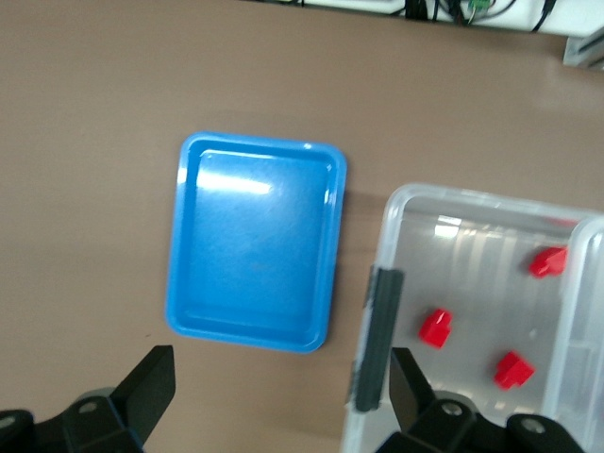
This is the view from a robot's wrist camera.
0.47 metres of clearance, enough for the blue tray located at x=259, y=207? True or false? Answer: true
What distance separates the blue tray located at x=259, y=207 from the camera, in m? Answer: 0.605 metres
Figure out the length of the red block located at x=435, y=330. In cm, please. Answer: 5.8 centimetres
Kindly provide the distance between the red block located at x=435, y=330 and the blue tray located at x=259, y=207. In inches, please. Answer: 13.4 inches
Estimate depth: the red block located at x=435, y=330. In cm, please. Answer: 56.2 centimetres
